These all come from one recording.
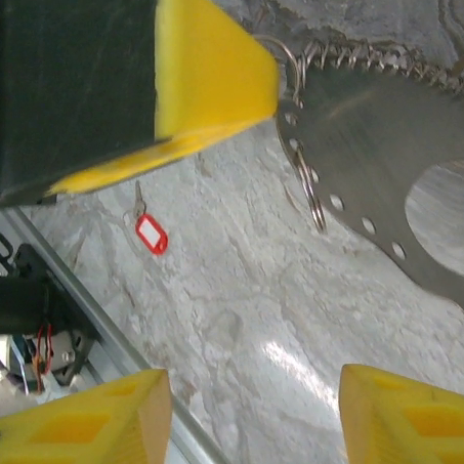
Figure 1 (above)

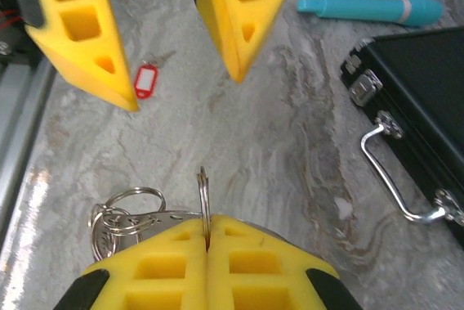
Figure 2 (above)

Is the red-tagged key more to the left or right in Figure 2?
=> left
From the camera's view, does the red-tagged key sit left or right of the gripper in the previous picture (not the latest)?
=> left
